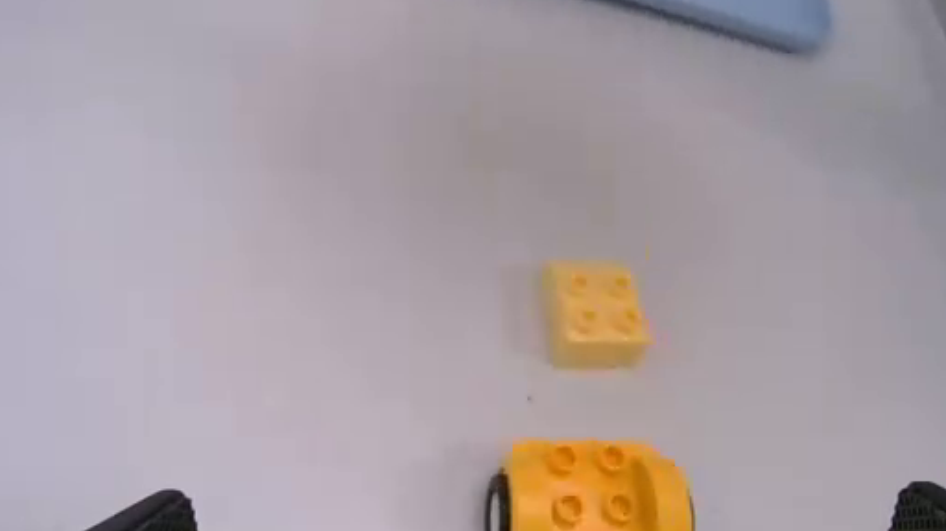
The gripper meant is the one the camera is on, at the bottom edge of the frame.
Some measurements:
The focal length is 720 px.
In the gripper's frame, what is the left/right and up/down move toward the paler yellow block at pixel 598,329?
Move the gripper 2.0 cm right and 6.7 cm down.
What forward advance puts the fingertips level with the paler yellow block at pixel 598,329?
Approx. 16.1 cm.
